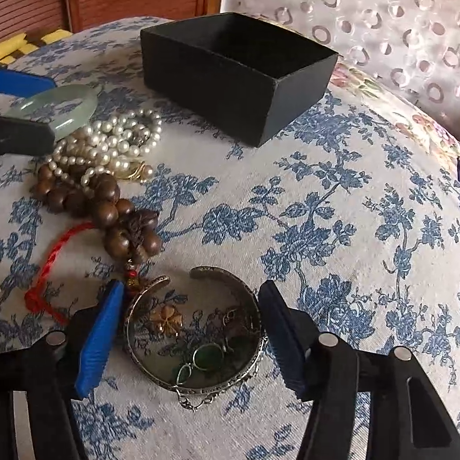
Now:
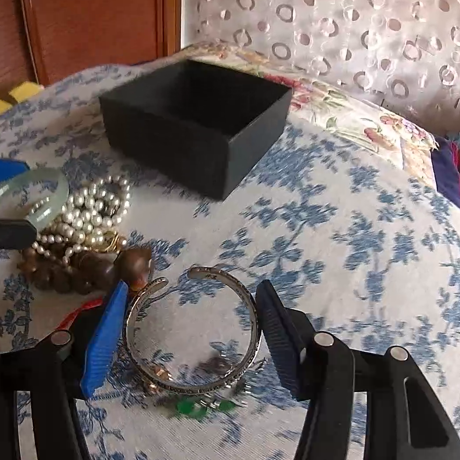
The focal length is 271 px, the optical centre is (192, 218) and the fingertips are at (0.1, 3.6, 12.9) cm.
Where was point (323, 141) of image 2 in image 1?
[361, 114]
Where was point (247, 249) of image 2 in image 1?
[279, 198]
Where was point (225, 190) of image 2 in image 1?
[262, 137]
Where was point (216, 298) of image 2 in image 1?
[242, 242]
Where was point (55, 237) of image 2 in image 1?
[76, 159]
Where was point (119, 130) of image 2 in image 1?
[157, 65]
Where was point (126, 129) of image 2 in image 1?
[165, 64]
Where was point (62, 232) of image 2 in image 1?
[84, 154]
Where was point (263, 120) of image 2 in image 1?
[308, 75]
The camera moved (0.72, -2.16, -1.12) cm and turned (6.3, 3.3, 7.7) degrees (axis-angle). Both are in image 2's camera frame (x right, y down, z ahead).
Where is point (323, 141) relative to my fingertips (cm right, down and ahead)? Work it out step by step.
In image 1: (361, 114)
Lens distortion: too large to triangulate
Depth ≈ 26.2 cm
Right of the camera ≈ 14.3 cm
Down from the camera ≈ -8.4 cm
Offset = (right, down, depth) - fingertips = (14.3, -8.4, 26.2) - (0.1, 3.6, 12.9) = (14.2, -12.0, 13.3) cm
Is that point where the fingertips would close? no
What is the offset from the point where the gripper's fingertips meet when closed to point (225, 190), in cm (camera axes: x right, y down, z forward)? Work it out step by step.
In image 1: (262, 137)
Lens distortion: too large to triangulate
Depth ≈ 19.2 cm
Right of the camera = (x - centre x) × depth / focal length = (225 - 192) × 19.2 / 271 = 2.3 cm
Down from the camera = (y - centre y) × depth / focal length = (190 - 218) × 19.2 / 271 = -2.0 cm
Offset = (right, down, depth) - fingertips = (2.3, -2.0, 19.2) - (0.1, 3.6, 12.9) = (2.2, -5.6, 6.3) cm
Is that point where the fingertips would close? no
